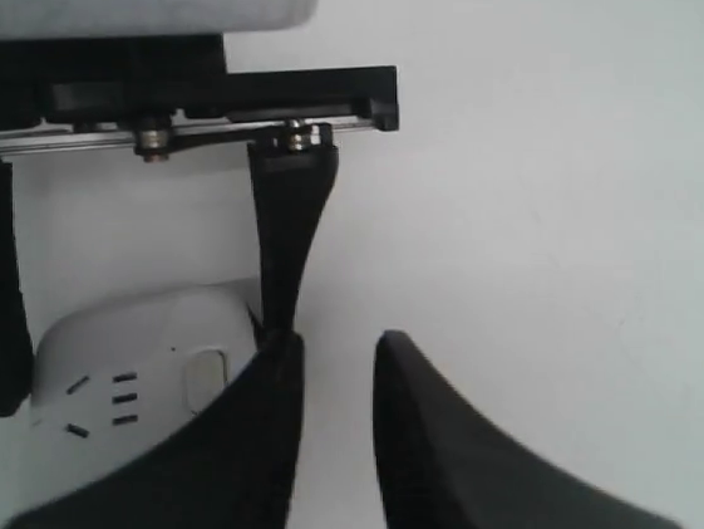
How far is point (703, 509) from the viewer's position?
192 millimetres

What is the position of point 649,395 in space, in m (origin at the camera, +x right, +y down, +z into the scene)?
(0.095, 0.041, 0.206)

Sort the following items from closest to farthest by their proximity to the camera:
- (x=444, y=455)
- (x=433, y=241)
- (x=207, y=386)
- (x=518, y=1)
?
(x=444, y=455)
(x=207, y=386)
(x=433, y=241)
(x=518, y=1)

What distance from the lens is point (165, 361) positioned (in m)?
0.188

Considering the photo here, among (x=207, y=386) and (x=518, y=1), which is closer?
(x=207, y=386)

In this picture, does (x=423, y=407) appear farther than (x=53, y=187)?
No

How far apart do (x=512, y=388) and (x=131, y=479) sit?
0.532 ft

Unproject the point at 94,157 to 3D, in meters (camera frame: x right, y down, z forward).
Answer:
(-0.106, -0.044, 0.251)

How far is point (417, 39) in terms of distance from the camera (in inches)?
10.47

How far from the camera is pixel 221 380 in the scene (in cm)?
18.6

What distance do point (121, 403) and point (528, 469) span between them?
0.470 feet

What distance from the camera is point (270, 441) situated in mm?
78

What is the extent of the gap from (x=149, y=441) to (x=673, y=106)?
0.226 metres

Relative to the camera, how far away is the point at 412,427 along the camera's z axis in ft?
0.274

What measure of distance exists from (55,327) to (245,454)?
0.147 metres

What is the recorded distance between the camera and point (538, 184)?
0.237m

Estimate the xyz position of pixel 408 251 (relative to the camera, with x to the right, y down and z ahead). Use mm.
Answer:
(21, -5, 228)

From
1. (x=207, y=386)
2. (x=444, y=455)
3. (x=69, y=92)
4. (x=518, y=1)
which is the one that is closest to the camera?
(x=444, y=455)

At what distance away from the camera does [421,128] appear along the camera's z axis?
24.8 centimetres

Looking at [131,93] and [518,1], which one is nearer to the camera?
[131,93]

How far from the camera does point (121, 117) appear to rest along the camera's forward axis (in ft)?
0.482

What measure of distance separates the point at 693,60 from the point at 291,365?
23.4 centimetres

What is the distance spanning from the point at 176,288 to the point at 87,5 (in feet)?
0.483
